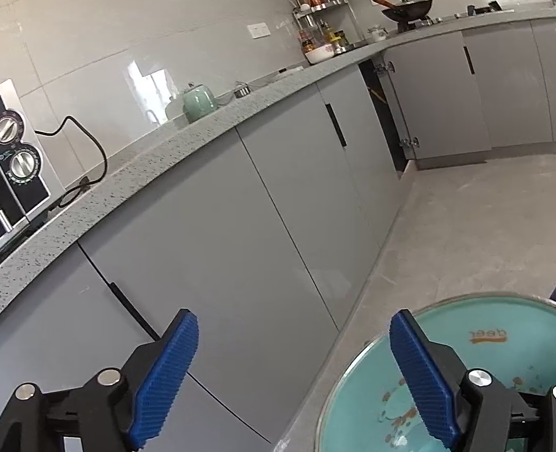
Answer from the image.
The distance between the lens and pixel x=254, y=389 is 63.8 cm.
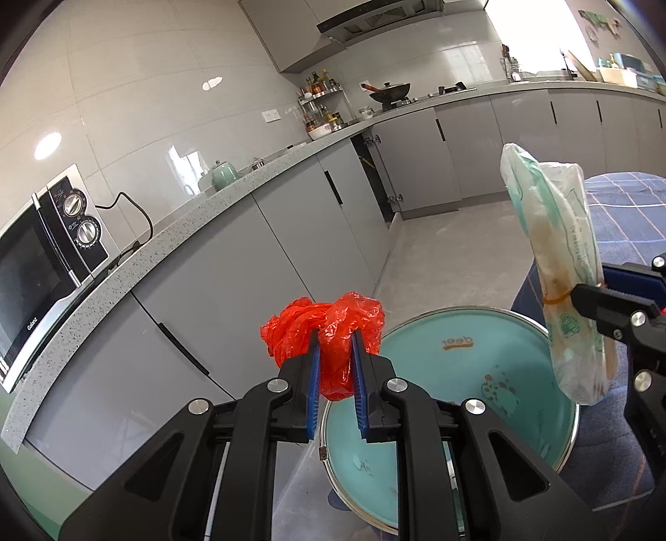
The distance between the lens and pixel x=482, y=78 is 131.4 cm.
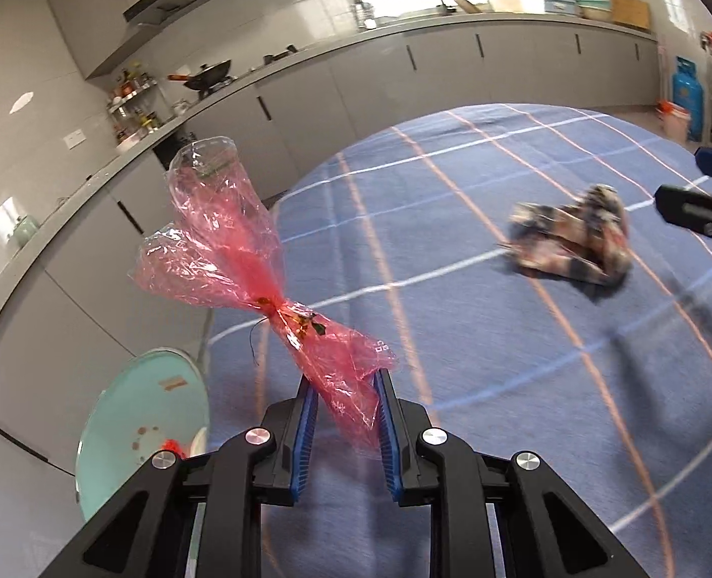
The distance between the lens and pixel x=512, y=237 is 20.8 cm.
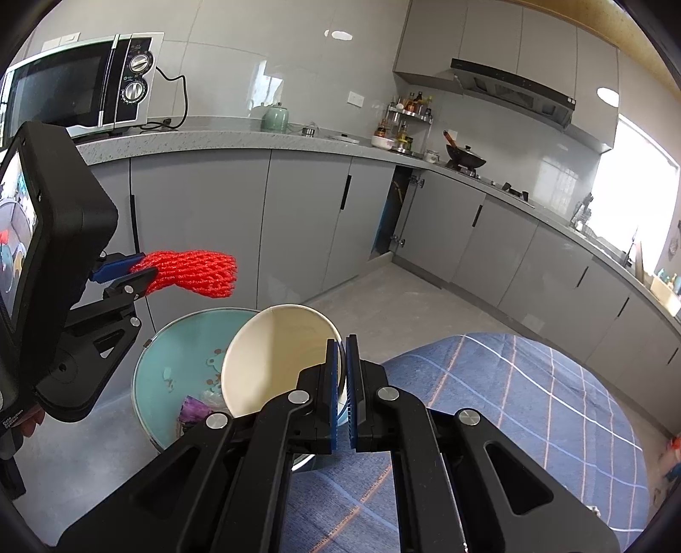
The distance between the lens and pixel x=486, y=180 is 157.3 cm.
